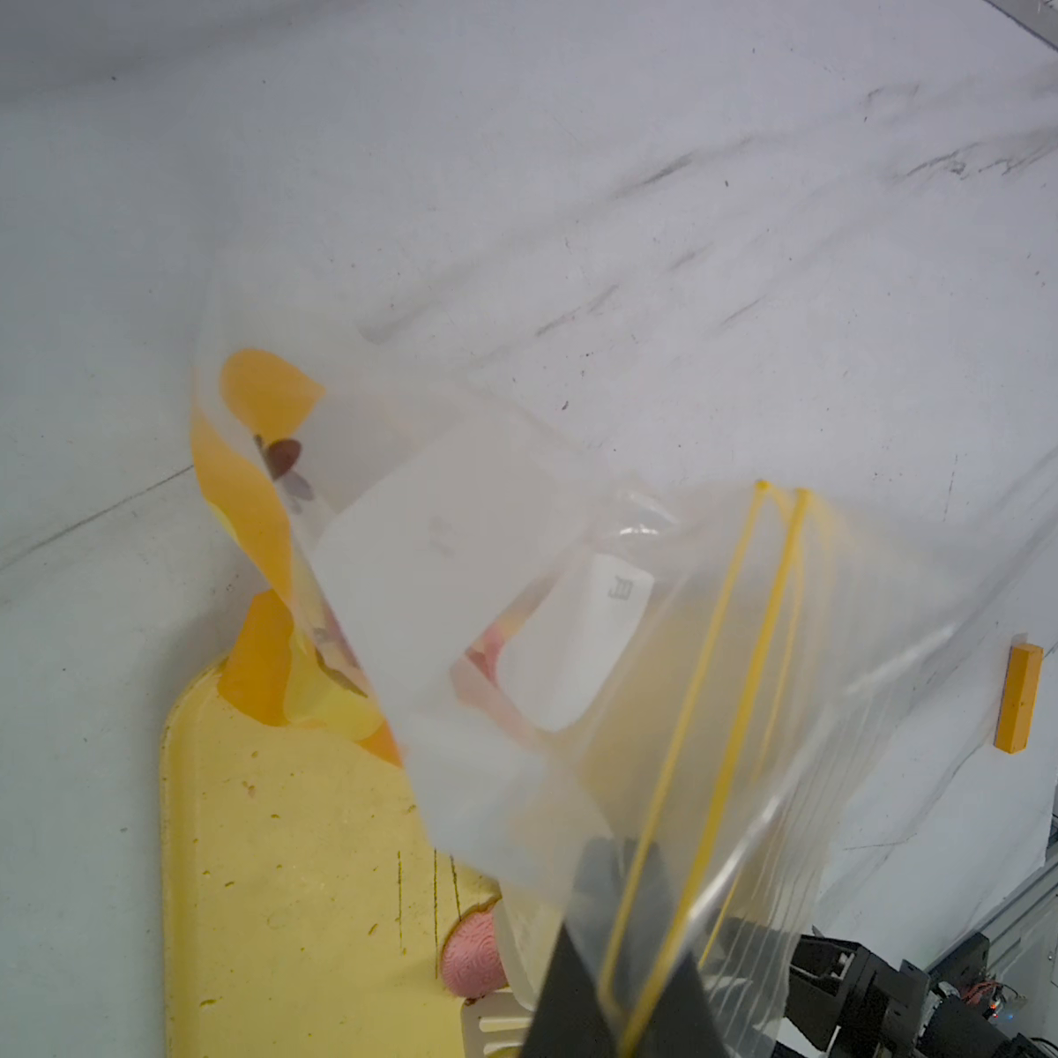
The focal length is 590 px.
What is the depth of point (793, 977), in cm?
33.6
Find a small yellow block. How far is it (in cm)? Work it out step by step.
Position in the image: (1025, 655)
Endpoints: (1009, 753), (1028, 645)
Apparent size = √((1028 − 1009)² + (753 − 645)²) = 110 px
Physical size ≈ 9.4 cm
Depth = focal length × physical size ÷ apparent size = 590 × 9.4 ÷ 110 = 50.4 cm
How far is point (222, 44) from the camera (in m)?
0.180
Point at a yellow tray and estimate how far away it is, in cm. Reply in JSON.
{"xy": [314, 901], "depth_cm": 23.6}
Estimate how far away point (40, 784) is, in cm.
18.6
